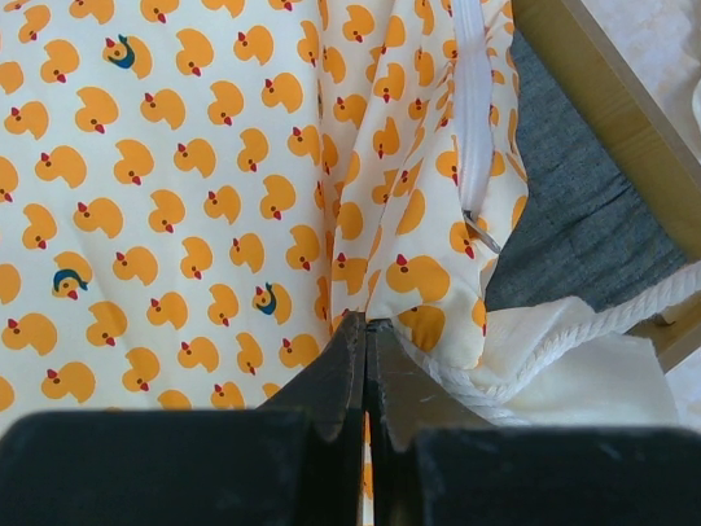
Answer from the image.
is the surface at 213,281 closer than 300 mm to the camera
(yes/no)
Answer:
yes
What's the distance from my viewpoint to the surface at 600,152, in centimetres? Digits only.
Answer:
27.3
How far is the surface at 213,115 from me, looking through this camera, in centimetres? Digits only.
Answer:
19.7
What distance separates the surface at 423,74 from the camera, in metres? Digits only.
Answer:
0.207
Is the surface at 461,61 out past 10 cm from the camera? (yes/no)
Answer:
yes
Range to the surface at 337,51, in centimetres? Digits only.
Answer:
22.1
